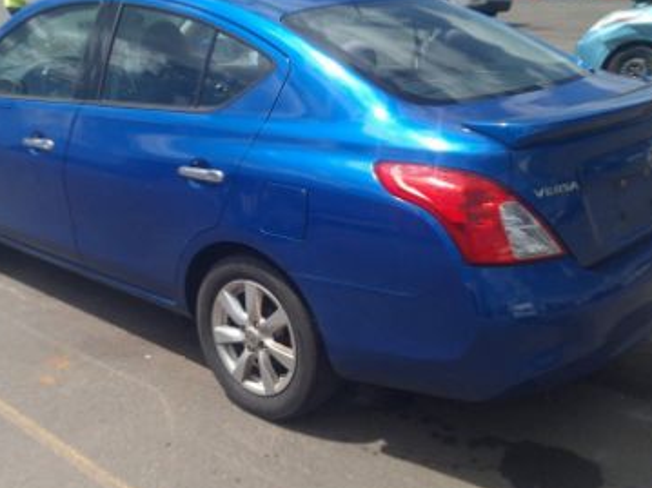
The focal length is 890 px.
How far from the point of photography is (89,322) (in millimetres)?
4399

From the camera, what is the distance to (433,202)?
109 inches

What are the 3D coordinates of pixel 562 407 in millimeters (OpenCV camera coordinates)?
(928, 644, 3589)

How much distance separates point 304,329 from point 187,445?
64 centimetres

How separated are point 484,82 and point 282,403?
144 centimetres

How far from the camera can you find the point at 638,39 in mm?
10104

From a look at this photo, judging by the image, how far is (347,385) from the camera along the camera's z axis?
3.74 metres

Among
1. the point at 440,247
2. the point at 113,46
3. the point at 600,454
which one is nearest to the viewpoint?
the point at 440,247

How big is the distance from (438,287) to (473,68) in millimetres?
1121

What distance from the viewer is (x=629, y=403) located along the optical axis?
3.59 metres

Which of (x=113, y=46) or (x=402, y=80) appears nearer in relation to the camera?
(x=402, y=80)

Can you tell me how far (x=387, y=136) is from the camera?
2919 mm

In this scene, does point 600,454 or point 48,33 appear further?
point 48,33

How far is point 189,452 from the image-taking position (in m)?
3.26

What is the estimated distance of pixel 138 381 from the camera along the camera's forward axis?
12.4 ft

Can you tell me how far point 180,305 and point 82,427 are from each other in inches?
24.7

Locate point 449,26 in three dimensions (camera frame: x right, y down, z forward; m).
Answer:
(0.53, -0.94, 3.86)

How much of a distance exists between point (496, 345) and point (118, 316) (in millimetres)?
2308

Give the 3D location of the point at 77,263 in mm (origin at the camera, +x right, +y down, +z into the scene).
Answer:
(-1176, 95, 4146)

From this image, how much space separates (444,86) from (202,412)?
5.17 ft

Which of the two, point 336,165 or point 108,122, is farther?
point 108,122

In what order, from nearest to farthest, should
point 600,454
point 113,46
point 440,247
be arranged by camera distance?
point 440,247 < point 600,454 < point 113,46

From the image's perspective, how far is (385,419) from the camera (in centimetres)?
350
